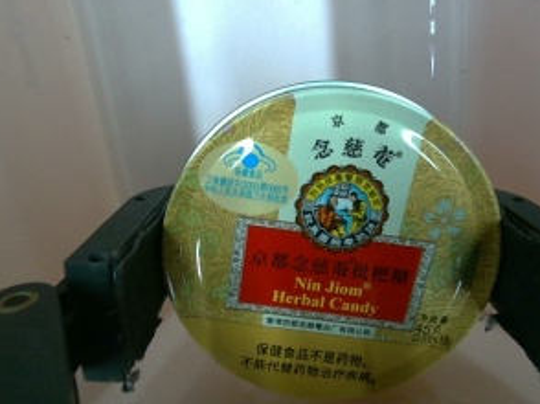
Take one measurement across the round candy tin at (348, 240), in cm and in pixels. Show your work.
Actual size ≈ 6.0 cm
Edges: (164, 240), (498, 240)
Size in the image = 498 - 164 = 334 px
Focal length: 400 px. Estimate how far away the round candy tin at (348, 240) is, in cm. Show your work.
Depth = focal length * actual size / size in the image = 400 * 6.0 / 334 = 7.2 cm
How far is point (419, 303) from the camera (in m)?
0.073
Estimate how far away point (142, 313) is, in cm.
7.0
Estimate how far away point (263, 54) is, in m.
0.150
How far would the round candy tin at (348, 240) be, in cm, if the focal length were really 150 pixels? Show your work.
Depth = focal length * actual size / size in the image = 150 * 6.0 / 334 = 2.7 cm
